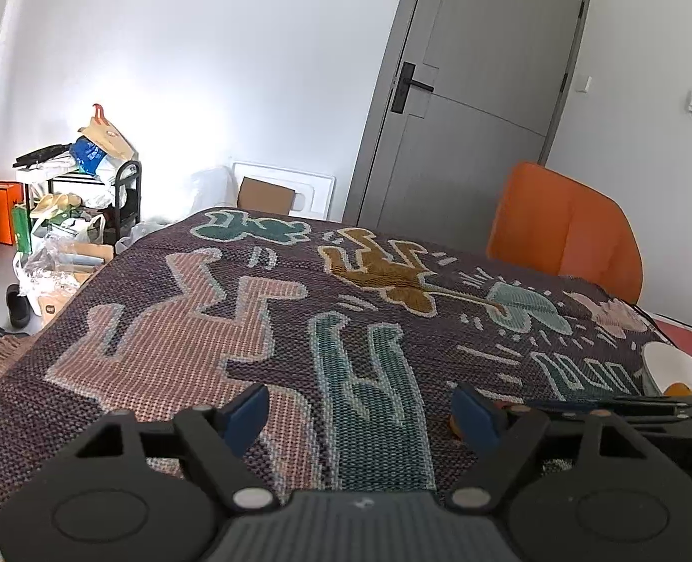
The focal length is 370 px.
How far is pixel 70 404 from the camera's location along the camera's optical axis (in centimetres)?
14.8

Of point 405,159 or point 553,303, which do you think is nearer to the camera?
point 553,303

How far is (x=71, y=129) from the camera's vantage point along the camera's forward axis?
4.598ft

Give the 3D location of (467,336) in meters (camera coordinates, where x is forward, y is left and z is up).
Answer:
(0.298, -0.101, -0.046)

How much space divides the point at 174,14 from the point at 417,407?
181.6 cm

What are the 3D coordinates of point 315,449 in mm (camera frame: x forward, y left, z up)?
(173, 16, -84)

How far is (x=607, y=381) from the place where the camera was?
28.1cm

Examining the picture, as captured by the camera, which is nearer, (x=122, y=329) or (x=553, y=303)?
(x=122, y=329)

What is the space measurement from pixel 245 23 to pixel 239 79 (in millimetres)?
265

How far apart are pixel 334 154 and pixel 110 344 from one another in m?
1.506

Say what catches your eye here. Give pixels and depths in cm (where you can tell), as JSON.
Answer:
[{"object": "orange chair", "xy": [565, 230], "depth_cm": 76.3}, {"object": "white plate", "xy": [680, 370]}]

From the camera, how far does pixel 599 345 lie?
34.2 centimetres

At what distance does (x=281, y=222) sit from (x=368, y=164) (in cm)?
125.2

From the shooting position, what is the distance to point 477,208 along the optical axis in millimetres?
1704

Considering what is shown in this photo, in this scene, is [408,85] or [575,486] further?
[408,85]

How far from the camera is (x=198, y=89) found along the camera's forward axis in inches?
55.18

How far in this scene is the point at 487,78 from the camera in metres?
1.413

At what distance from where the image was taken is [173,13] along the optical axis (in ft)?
3.974
